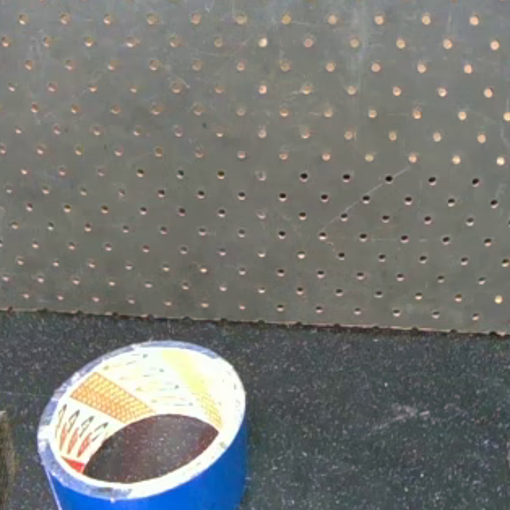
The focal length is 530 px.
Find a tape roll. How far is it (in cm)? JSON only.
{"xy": [145, 424], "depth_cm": 29.1}
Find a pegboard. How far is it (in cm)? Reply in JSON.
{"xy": [445, 143], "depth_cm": 30.8}
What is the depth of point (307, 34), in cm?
29.4
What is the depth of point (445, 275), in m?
0.336
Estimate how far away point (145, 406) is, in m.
0.290
